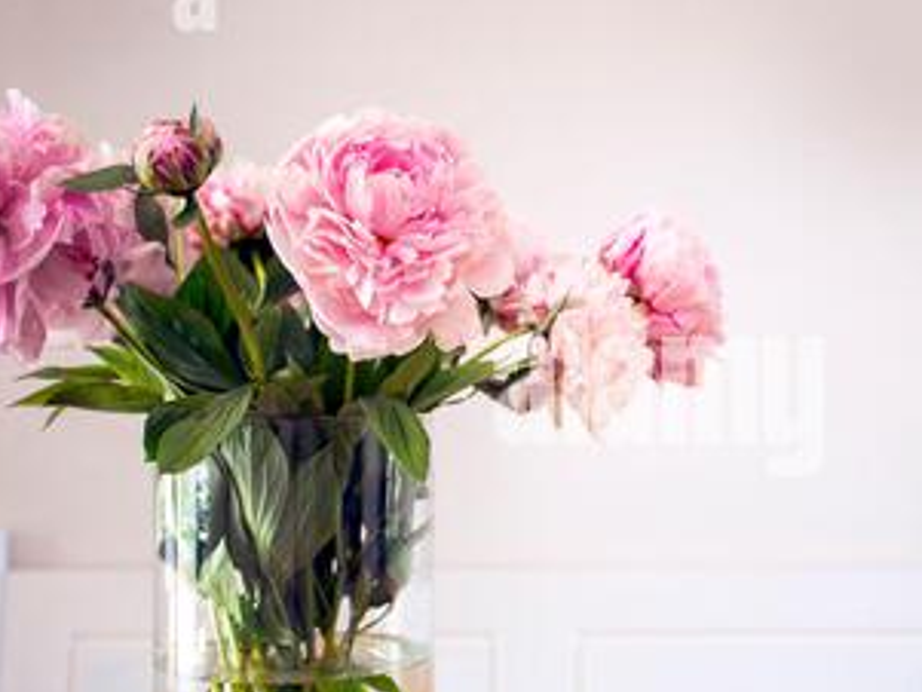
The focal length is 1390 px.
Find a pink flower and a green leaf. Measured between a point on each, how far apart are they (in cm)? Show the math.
Pink flower: at (387, 234), depth ≈ 69.1 cm
Green leaf: at (258, 482), depth ≈ 74.5 cm
Difference across the image ≈ 14.8 cm
Depth difference = 74.5 − 69.1 = 5.4 cm
Straight-line distance = √(difference across the image² + depth difference²) = √(14.8² + 5.4²) = 15.8 cm
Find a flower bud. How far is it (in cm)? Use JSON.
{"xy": [176, 157], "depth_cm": 71.4}
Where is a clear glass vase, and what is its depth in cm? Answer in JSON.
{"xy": [292, 650], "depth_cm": 76.8}
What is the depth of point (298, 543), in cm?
75.1
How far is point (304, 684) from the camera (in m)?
0.766
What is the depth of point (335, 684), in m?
0.763
